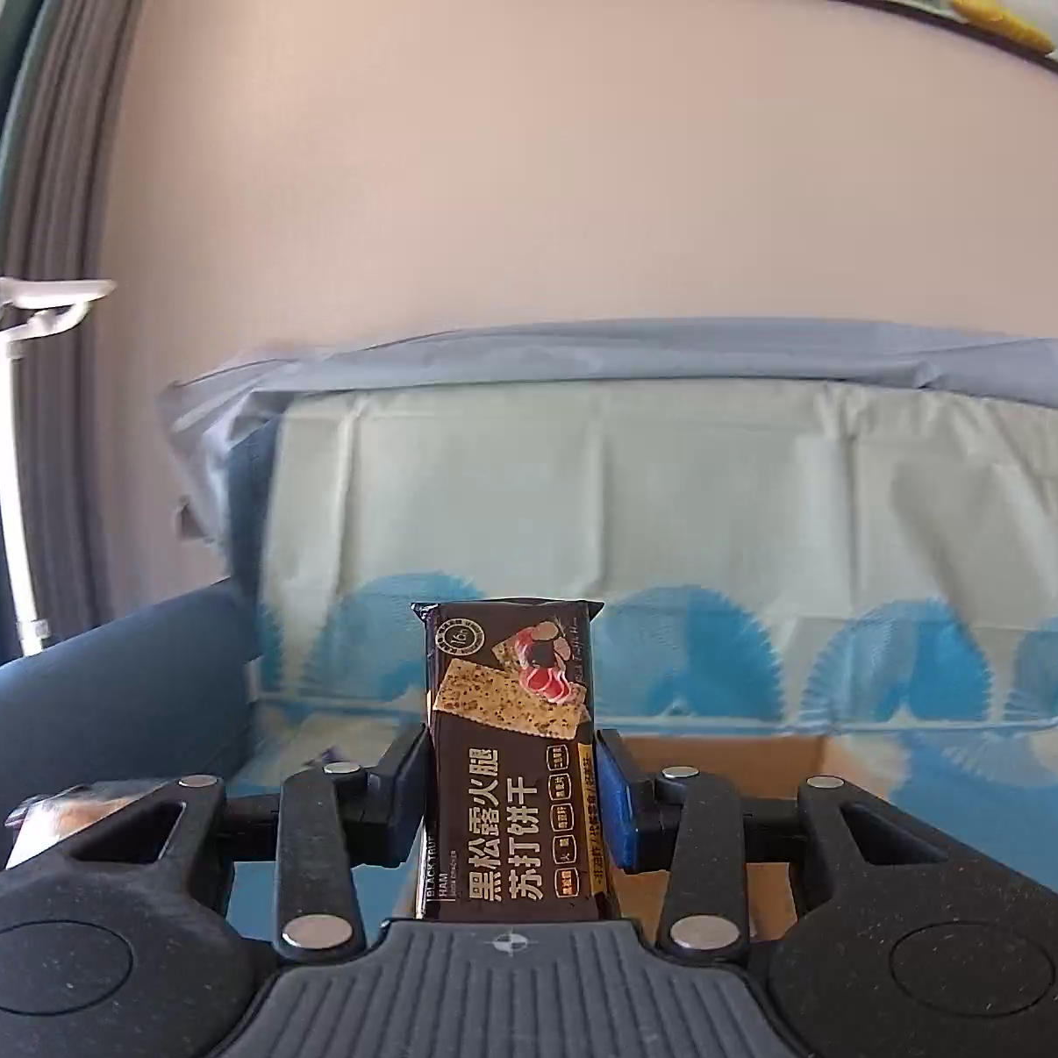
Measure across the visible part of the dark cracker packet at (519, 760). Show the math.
True size ≈ 2.9 cm
Edge pixels: (435, 762), (593, 759)
Apparent size = √((593 − 435)² + (762 − 759)²) = 158 px
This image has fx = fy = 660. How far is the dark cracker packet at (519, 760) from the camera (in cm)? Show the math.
Distance from the camera = focal length × true size ÷ apparent size = 660 × 2.9 ÷ 158 = 12.1 cm
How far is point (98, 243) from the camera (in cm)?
92.3
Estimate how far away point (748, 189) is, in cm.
81.9
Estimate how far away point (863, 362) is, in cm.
74.5
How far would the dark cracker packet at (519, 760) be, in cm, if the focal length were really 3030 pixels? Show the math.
Distance from the camera = focal length × true size ÷ apparent size = 3030 × 2.9 ÷ 158 = 55.6 cm
